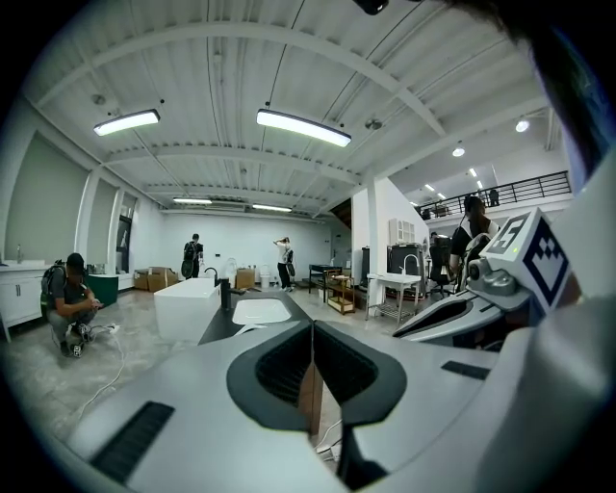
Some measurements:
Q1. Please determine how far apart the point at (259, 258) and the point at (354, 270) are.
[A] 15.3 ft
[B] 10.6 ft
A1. [B]

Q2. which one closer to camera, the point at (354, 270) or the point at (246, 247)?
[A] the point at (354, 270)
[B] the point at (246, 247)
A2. [A]

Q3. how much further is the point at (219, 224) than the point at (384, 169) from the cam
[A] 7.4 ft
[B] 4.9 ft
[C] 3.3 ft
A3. [A]

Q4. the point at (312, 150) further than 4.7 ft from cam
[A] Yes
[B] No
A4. [A]

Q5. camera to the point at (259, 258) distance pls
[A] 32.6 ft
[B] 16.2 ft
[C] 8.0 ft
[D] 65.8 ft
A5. [B]

